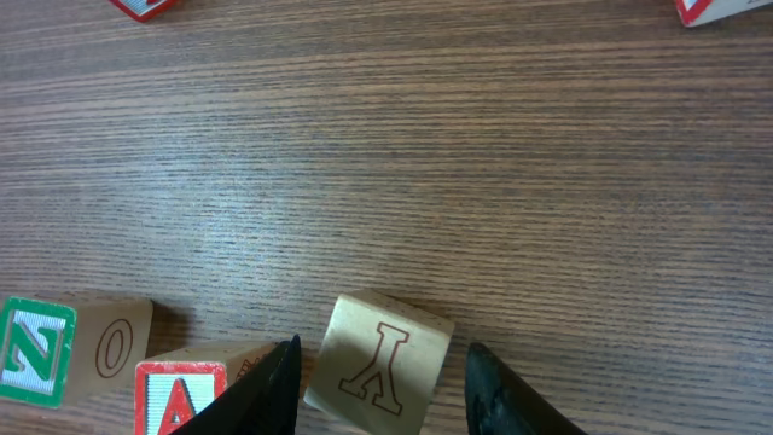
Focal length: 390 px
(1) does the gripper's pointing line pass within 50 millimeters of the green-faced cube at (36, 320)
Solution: No.
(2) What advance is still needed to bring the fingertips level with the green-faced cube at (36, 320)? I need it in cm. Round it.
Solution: 2 centimeters.
